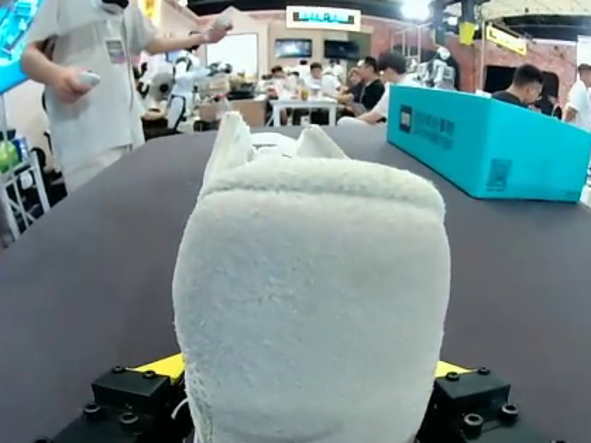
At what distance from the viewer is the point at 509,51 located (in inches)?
162.08

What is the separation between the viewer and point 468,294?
0.619 feet

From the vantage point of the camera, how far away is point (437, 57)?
150.02 inches

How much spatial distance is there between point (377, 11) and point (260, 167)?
7453 millimetres

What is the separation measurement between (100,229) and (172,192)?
11.7cm

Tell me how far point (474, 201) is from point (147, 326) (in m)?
0.40

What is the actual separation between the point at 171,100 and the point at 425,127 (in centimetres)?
301.3

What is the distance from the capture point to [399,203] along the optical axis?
0.06 meters

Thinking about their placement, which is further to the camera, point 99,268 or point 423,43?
point 423,43

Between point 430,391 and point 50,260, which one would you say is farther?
point 50,260

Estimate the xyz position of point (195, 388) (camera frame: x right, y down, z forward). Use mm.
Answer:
(-24, 38, 58)

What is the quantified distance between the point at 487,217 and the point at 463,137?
0.441ft

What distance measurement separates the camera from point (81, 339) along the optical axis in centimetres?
15.0

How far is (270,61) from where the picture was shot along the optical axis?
19.260 ft

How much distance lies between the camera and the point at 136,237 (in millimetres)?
271

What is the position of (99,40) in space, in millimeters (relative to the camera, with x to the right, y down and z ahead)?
(-628, -599, 667)

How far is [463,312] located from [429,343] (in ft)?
0.47

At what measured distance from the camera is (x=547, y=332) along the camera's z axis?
142mm

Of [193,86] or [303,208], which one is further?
[193,86]

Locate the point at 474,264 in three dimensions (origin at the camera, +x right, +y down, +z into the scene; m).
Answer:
(0.154, 0.035, 0.221)

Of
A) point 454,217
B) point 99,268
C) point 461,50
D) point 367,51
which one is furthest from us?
point 367,51

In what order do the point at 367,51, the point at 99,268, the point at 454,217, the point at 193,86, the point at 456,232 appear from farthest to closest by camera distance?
the point at 367,51 > the point at 193,86 > the point at 454,217 > the point at 456,232 > the point at 99,268

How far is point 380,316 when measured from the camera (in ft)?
0.19
